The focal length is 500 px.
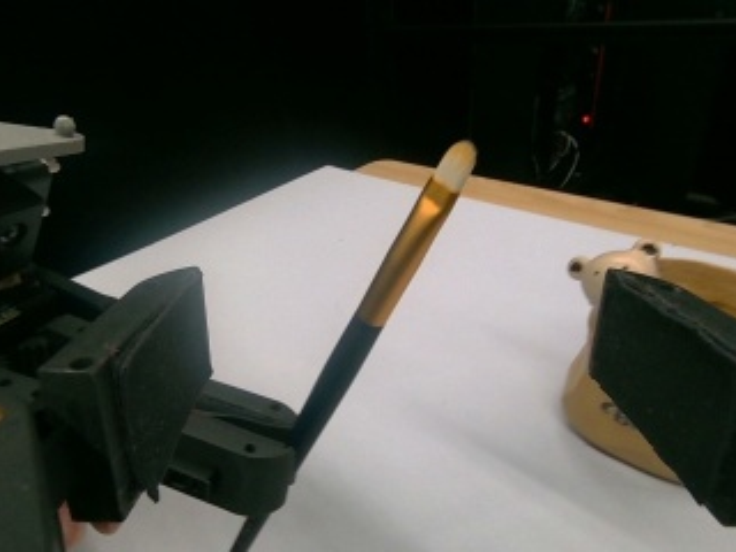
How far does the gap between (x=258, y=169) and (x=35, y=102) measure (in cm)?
55.9

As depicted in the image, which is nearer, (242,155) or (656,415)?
(656,415)

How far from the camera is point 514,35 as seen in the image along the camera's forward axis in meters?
1.134

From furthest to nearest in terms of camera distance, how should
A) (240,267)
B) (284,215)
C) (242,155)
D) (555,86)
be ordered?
(555,86)
(242,155)
(284,215)
(240,267)

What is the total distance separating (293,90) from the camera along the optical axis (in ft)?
4.601

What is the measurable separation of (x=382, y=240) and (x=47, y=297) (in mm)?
320

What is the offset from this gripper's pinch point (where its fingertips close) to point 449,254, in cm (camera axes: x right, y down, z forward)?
(6.2, -2.5, 30.9)

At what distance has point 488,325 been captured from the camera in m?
0.334

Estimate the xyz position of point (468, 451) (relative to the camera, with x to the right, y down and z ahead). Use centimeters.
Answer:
(5.0, 8.8, 25.0)

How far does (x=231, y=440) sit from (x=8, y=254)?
0.089m

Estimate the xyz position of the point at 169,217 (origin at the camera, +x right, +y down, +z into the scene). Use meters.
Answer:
(-0.488, -0.144, 1.212)

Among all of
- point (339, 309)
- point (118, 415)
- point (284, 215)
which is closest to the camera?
point (118, 415)

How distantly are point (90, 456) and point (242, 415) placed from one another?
0.252 feet

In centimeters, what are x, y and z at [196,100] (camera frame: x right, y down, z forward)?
(-41.2, -42.3, 118.7)

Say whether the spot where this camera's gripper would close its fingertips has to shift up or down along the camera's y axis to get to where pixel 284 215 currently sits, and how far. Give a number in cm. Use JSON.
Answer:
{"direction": "up", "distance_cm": 7.1}

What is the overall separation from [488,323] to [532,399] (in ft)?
0.233

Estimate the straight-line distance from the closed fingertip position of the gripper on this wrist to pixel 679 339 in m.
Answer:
0.055

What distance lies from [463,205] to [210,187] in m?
0.945

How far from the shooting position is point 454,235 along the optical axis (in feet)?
1.464

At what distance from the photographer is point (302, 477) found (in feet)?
0.812

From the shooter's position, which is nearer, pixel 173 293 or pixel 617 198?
pixel 173 293

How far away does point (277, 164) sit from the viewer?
1.426 metres

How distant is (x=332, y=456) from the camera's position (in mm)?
257

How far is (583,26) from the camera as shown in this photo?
1.025 meters

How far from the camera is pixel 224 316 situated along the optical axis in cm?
37.6

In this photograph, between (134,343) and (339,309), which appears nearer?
(134,343)

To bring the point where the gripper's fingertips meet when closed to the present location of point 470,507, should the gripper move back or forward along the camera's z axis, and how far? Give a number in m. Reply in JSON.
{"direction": "forward", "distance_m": 0.112}
